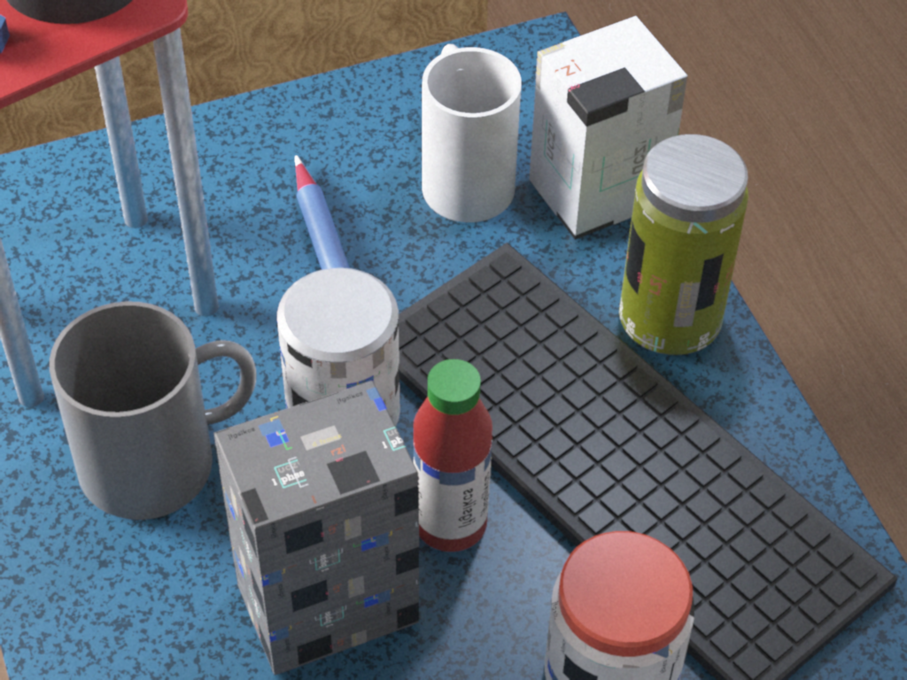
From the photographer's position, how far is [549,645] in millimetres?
1053

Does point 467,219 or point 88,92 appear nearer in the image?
point 467,219

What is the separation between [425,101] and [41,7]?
305mm

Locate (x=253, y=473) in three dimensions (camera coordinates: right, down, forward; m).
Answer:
(-0.107, 0.071, 0.981)

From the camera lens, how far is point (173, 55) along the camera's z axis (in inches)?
41.97

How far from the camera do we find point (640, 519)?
114.1 centimetres

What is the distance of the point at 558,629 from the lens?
101.9 cm

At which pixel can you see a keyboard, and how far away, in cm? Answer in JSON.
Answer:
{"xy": [642, 467], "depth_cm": 116.9}

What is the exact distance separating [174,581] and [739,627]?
0.34 meters

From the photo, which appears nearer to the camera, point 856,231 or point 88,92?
point 88,92

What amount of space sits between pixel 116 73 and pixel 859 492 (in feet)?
1.81

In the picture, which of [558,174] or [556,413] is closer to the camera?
[556,413]

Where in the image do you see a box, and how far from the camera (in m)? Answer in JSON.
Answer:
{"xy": [322, 524], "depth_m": 0.984}

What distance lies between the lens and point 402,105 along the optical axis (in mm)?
1385

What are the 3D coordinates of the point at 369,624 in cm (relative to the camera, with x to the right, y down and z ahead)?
(-5.0, 16.9, 108.9)

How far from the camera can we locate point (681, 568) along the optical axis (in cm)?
102.0

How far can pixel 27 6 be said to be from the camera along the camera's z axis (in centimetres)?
103.6

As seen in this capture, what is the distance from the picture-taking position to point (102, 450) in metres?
1.10

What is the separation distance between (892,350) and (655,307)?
1.18 metres
